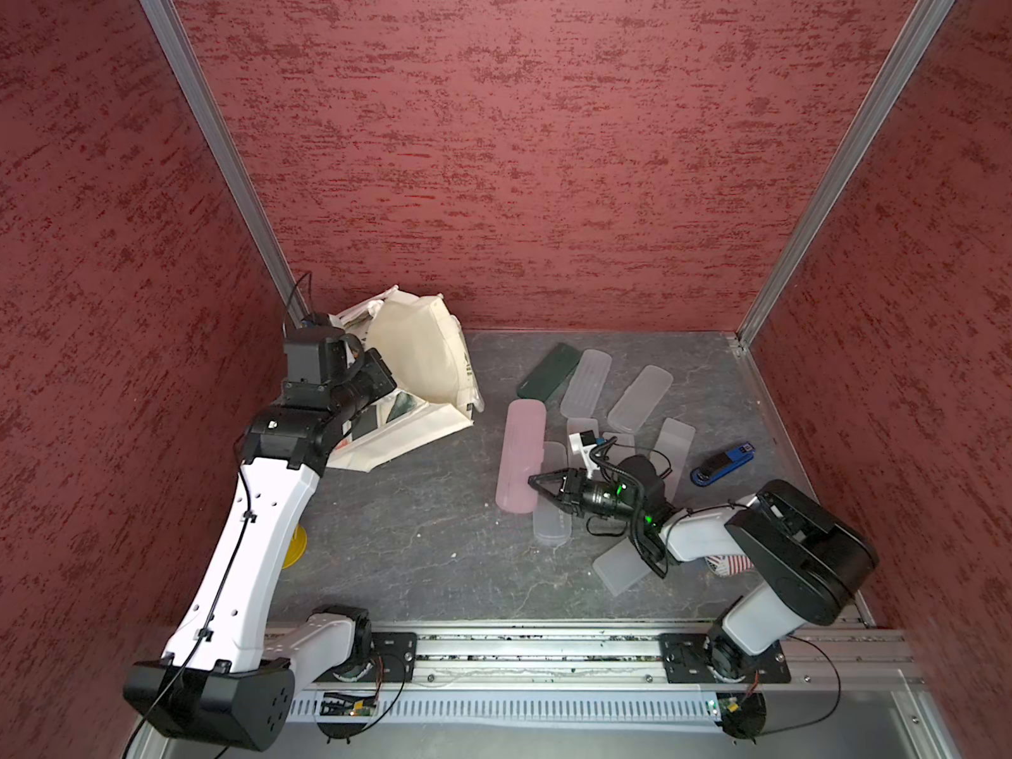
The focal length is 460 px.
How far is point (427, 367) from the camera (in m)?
0.921
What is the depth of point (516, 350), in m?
1.200
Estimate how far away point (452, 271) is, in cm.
110.7
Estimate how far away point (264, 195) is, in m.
0.970
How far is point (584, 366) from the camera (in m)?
1.147
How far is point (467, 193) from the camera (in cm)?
95.1
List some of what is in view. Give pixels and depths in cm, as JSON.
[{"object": "frosted translucent pencil case", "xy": [637, 404], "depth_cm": 108.4}, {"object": "blue black stapler", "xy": [739, 455], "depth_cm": 96.4}]
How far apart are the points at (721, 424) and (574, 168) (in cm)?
65.4
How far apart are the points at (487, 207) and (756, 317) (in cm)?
76.3
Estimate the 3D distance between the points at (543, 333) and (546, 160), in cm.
47.1
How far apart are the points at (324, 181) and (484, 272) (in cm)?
39.3
